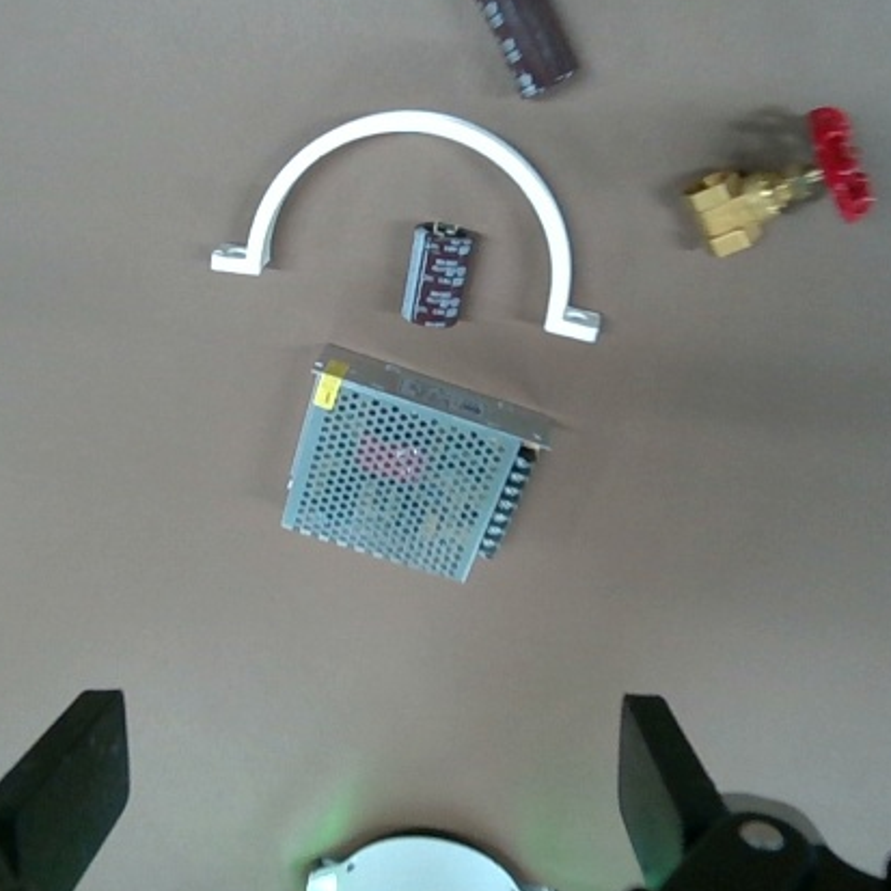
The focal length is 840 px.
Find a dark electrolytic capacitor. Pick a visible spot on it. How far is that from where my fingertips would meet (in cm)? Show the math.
Where the fingertips would meet: at (373, 739), depth ≈ 16.4 cm
Dark electrolytic capacitor: at (518, 18), depth ≈ 35.7 cm
Forward = object depth − fingertip depth = 35.7 − 16.4 = 19.3 cm
Right of the fingertips ≈ 5.0 cm
Down from the fingertips ≈ -23.6 cm
Total distance = √(forward² + right² + down²) = √(19.3² + 5.0² + (-23.6)²) = 30.9 cm
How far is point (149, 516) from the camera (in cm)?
52.1
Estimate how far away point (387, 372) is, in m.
0.451
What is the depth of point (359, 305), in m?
0.447
